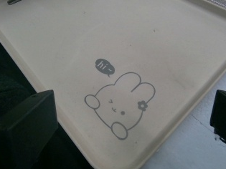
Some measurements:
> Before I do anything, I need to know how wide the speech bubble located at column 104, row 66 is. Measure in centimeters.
1.8 cm
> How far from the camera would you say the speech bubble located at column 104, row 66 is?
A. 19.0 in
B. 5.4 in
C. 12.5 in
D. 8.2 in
D
